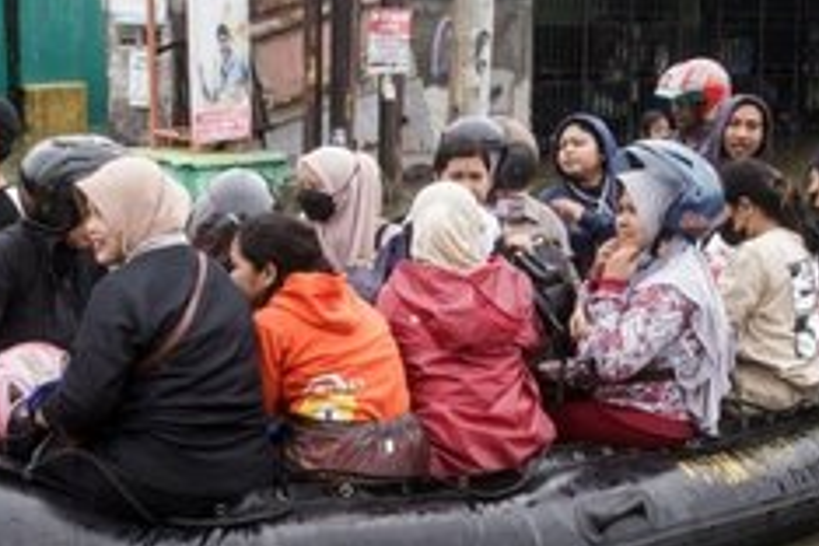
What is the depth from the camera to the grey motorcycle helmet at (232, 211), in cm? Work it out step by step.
Edge pixels: (259, 173), (197, 247)
True size across the line of sight ≈ 33.1 cm
Apparent size = √((259 − 197)² + (247 − 173)²) = 97 px
Focal length ≈ 1510 px
Distance from the camera = focal length × true size ÷ apparent size = 1510 × 33.1 ÷ 97 = 515.3 cm
